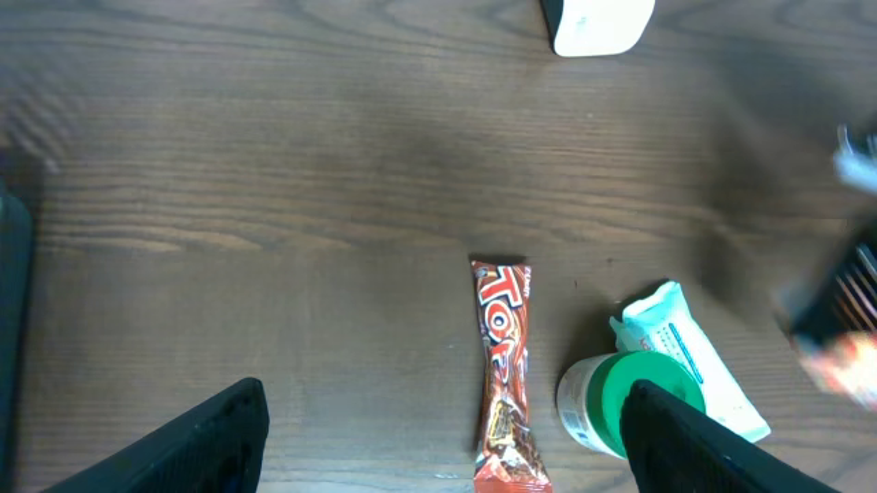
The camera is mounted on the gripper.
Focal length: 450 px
From the fingertips, how far forward (along the gripper axis) is the crinkly packet?
I'd say 12.7cm.

How much should the claw move across and up or down to aim at the crinkly packet?
4.5cm to the right and 18.8cm down, roughly.

